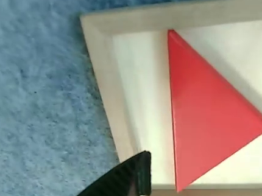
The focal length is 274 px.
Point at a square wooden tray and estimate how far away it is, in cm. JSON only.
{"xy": [102, 78], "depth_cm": 13.3}
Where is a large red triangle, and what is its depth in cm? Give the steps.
Position in the image: (211, 115)
Edges: (171, 110), (254, 106)
Apparent size = sqrt((254 - 171)^2 + (110 - 106)^2) = 83 px
Real size: about 4.1 cm
Depth = focal length * real size / apparent size = 274 * 4.1 / 83 = 13.5 cm
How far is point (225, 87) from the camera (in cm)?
12.9
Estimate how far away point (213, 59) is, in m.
0.129
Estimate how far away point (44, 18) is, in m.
0.130
